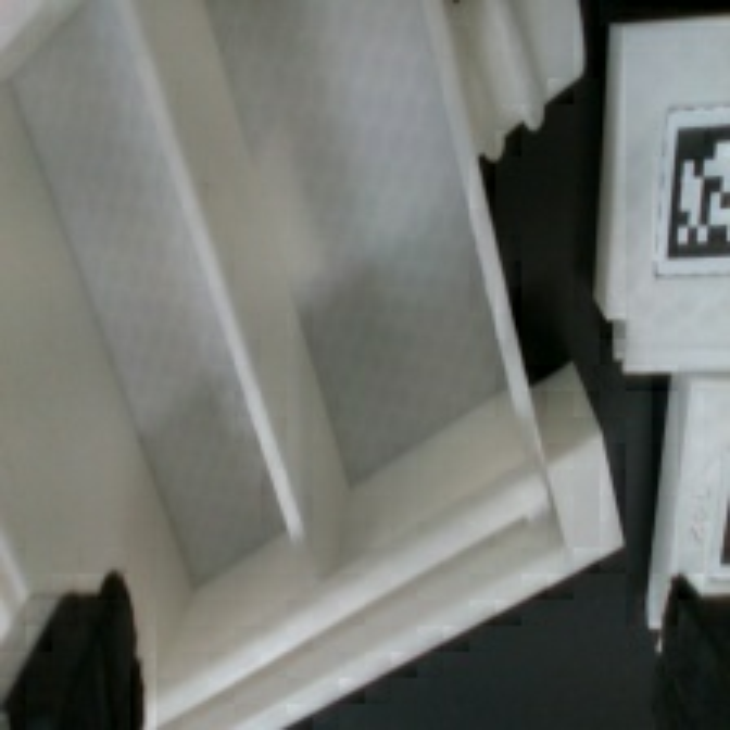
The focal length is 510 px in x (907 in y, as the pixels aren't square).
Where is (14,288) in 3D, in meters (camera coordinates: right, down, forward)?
(-0.103, -0.012, 0.150)

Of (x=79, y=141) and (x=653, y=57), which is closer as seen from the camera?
(x=653, y=57)

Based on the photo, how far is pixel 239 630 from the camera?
0.15m

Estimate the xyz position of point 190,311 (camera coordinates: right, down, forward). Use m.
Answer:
(-0.060, -0.009, 0.172)

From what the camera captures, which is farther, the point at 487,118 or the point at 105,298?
the point at 105,298

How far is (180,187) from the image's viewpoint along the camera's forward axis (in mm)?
122

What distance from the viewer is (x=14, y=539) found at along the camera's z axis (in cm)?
13.3

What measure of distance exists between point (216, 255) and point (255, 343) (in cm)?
1.7

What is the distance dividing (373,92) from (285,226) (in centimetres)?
3.6

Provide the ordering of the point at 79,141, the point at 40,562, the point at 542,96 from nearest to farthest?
the point at 542,96, the point at 40,562, the point at 79,141

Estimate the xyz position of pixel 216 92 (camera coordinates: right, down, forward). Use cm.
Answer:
(-4.4, -4.3, 14.8)

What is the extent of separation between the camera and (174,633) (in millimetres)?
179

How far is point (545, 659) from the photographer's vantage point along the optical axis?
185 millimetres

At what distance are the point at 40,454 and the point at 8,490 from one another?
0.01 m

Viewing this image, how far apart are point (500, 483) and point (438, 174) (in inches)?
2.36

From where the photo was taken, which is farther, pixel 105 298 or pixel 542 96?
pixel 105 298

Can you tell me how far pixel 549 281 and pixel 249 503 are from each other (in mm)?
110

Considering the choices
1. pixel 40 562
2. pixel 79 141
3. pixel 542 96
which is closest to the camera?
pixel 542 96

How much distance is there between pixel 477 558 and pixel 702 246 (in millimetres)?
81

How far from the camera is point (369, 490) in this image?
0.562 ft

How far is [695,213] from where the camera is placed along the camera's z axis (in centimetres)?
13.9

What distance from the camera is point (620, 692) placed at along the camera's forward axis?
18.4 centimetres

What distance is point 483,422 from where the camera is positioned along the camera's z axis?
163 mm
